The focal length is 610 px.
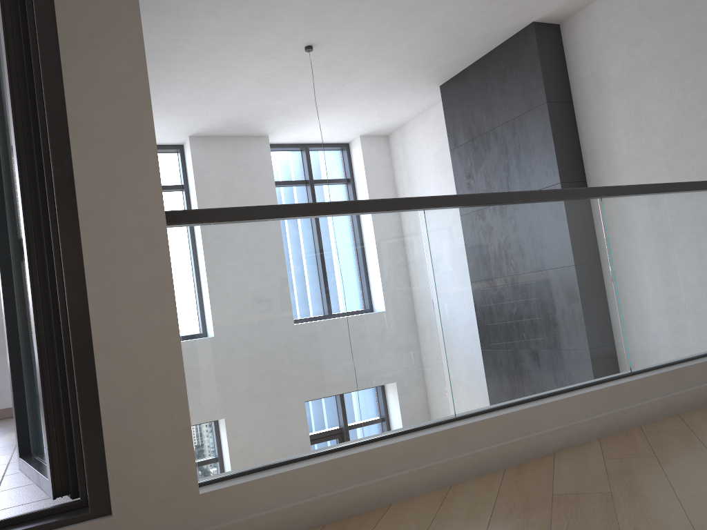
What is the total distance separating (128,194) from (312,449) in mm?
1058

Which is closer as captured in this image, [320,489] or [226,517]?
[226,517]

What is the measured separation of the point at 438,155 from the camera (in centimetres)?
751

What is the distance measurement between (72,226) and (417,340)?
1.29m

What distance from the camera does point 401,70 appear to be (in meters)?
6.18

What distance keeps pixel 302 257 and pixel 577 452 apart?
1.35 metres

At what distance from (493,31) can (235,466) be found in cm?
480

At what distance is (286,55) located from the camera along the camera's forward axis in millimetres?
5445

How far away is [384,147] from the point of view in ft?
27.8

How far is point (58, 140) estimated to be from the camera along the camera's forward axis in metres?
1.86

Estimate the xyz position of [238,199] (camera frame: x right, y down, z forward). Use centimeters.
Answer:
(-140, -80, 746)

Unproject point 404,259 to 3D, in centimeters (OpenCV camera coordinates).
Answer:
(20, -2, 241)

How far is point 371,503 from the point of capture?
82.9 inches

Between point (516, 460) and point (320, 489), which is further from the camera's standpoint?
point (516, 460)

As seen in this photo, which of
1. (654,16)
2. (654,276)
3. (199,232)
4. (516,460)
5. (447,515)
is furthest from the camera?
(654,16)

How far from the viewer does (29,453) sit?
2.46 metres

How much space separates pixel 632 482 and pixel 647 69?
3.91 meters

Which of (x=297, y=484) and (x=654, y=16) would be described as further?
(x=654, y=16)

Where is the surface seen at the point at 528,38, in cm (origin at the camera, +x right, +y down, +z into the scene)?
(158, -205, 554)

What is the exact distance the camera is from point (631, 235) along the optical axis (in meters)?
2.98

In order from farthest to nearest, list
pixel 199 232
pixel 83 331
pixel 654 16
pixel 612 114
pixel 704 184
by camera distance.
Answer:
pixel 612 114, pixel 654 16, pixel 704 184, pixel 199 232, pixel 83 331

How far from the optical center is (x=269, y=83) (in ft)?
19.8

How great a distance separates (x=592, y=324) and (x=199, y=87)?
4.47 metres
